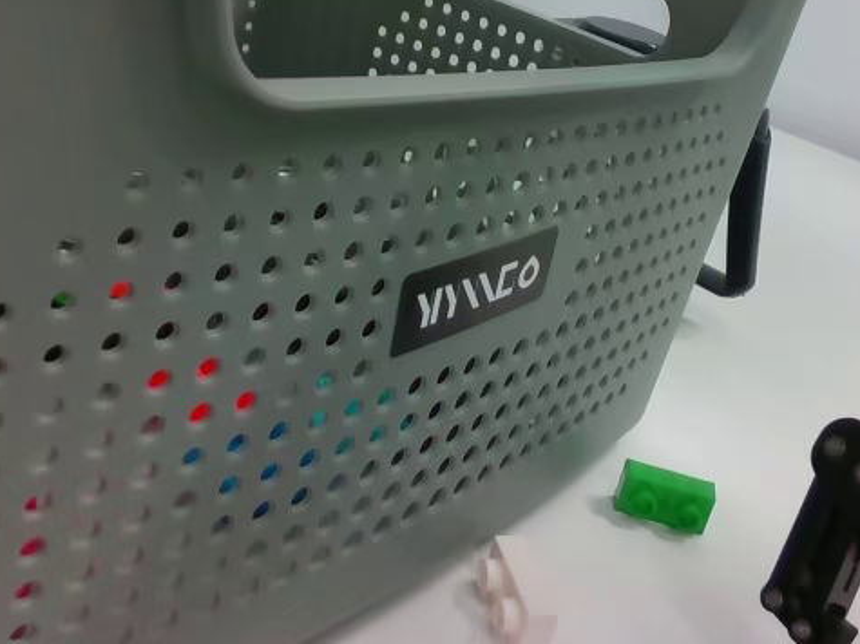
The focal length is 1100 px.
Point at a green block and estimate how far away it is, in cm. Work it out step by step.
Pixel: (654, 494)
Endpoints: (619, 485), (710, 511)
Size in the image = √((710 - 619)² + (511 - 485)²) = 95 px
Real size ≈ 3.1 cm
Distance from the camera = focal length · real size / size in the image = 1100 · 3.1 / 95 = 35.9 cm
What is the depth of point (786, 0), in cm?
32.9
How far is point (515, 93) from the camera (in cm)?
23.0
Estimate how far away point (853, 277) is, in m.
0.655
